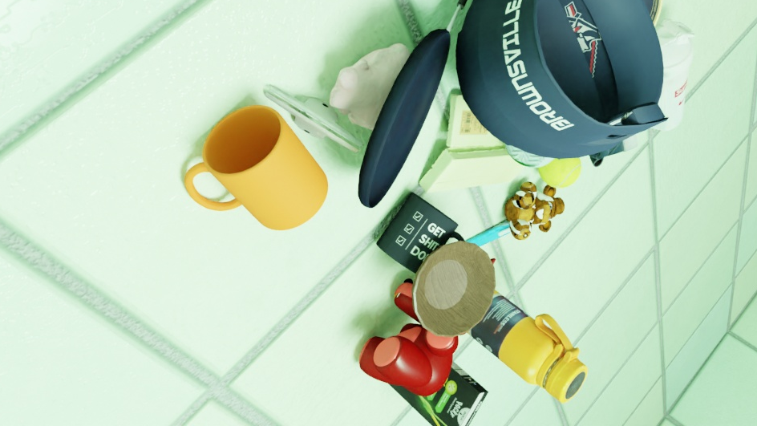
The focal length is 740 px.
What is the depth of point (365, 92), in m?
0.714
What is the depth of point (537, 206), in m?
1.085
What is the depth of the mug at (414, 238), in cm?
91.5
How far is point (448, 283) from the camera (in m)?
0.876
